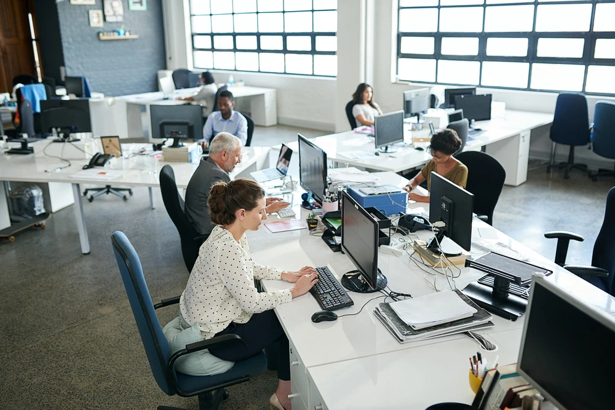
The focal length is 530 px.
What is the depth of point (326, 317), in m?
2.230
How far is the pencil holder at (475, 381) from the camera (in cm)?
173.0
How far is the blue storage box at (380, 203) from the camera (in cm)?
336.5
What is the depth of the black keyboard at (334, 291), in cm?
242.6
